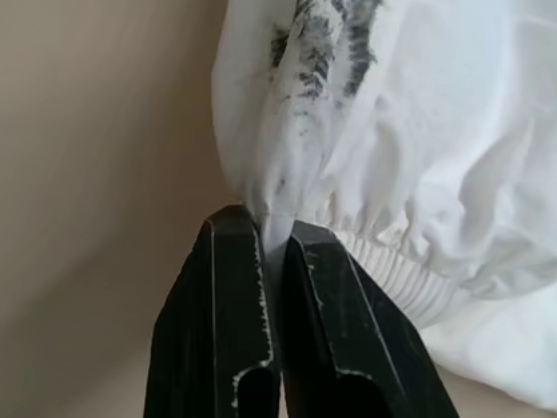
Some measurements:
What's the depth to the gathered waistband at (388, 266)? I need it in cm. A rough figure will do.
The depth is 12 cm.
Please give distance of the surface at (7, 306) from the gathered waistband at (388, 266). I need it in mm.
My estimate is 83 mm.
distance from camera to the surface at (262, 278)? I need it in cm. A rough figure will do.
About 7 cm from the camera.
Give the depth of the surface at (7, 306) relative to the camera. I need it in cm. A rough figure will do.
Close to 11 cm.
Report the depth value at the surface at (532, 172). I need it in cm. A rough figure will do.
Its depth is about 14 cm.
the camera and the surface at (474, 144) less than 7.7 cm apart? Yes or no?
No
